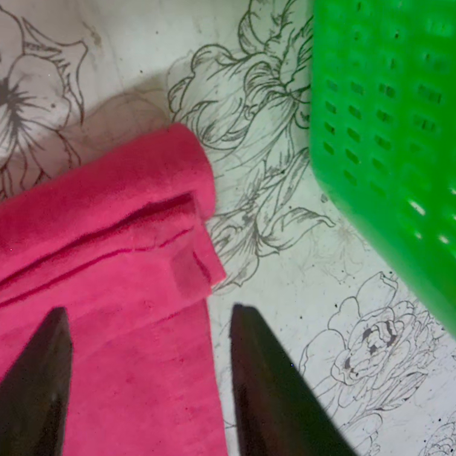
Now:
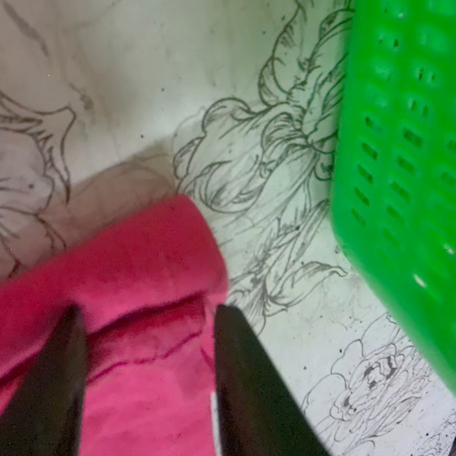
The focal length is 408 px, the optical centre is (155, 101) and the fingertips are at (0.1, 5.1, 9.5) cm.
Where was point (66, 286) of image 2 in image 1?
[83, 188]
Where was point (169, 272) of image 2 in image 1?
[167, 172]
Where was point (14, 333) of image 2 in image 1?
[41, 222]
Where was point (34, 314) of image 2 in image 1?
[57, 210]
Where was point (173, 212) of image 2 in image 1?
[169, 133]
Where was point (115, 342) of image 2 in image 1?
[121, 233]
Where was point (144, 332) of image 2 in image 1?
[146, 225]
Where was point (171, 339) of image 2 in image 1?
[167, 231]
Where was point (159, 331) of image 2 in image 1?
[158, 224]
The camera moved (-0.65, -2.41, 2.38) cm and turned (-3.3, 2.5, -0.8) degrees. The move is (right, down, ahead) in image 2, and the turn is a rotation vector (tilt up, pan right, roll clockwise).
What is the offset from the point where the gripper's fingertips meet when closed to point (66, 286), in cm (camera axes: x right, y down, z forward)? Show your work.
Same point in image 1: (83, 188)
Lens distortion: small
Without the rotation = (83, 188) rotated by (3.3, -2.5, 0.8) degrees = (64, 163)
Disparity in y = 163 - 286 = -123 px
Pixels from centre = 163 - 101 = 62 px
Depth = (focal length * move down - pixels from centre * move ahead) / disparity = (408 * (-2.41) - 62 * 2.38) / (-123) = (-983.28 - 147.56) / (-123) = -1130.84 / (-123) = 9.2 cm
Right of the camera ~ -2.0 cm
Down from the camera ~ 3.9 cm
From the fingertips = (right, down, depth) - fingertips = (-2.0, 3.9, 9.2) - (0.1, 5.1, 9.5) = (-2.1, -1.2, -0.3) cm
Between the fingers? maybe
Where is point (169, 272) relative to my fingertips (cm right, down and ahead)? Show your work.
Same point in image 1: (167, 172)
Lens distortion: small
Without the rotation = (167, 172) rotated by (3.3, -2.5, 0.8) degrees = (148, 148)
Disparity in y = 148 - 272 = -124 px
Pixels from centre = 148 - 101 = 47 px
Depth = (focal length * move down - pixels from centre * move ahead) / disparity = (408 * (-2.41) - 47 * 2.38) / (-124) = (-983.28 - 111.86) / (-124) = -1095.14 / (-124) = 8.8 cm
Right of the camera ~ 0.3 cm
Down from the camera ~ 3.5 cm
From the fingertips = (right, down, depth) - fingertips = (0.3, 3.5, 8.8) - (0.1, 5.1, 9.5) = (0.2, -1.6, -0.7) cm
Between the fingers? maybe
